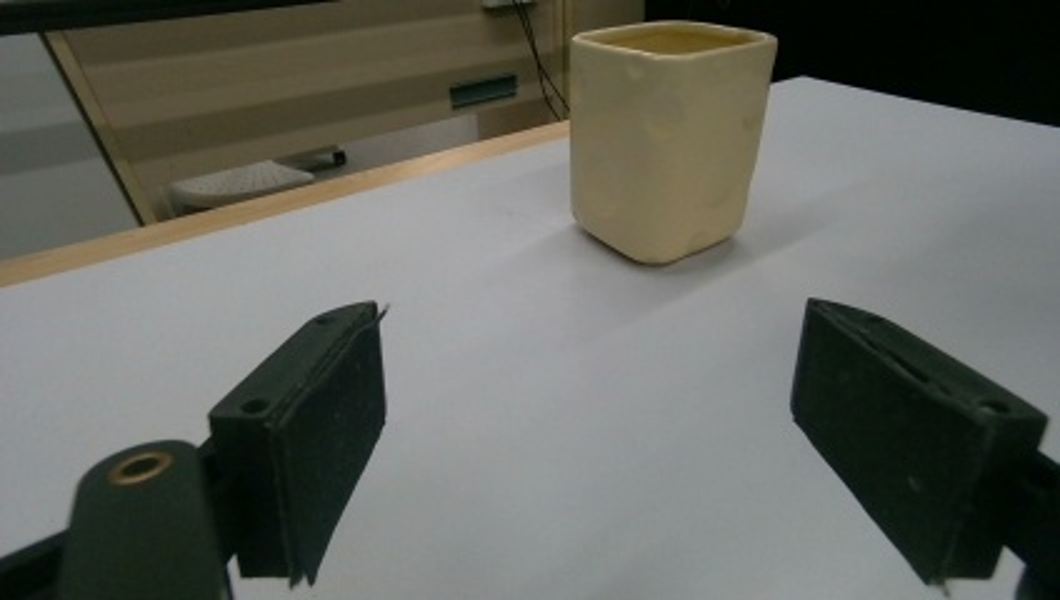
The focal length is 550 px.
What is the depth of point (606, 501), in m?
0.18
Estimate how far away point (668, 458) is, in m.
0.20
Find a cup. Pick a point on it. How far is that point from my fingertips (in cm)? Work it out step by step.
Where the fingertips would meet: pixel (576, 335), depth ≈ 11.4 cm
Cup: pixel (668, 76), depth ≈ 23.5 cm
Ahead = object depth - fingertip depth = 23.5 - 11.4 = 12.1 cm
Right of the fingertips ≈ 5.0 cm
Down from the fingertips ≈ -10.5 cm
Distance = √(ahead² + right² + down²) = √(12.1² + 5.0² + (-10.5)²) = 16.8 cm
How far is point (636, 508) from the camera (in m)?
0.18
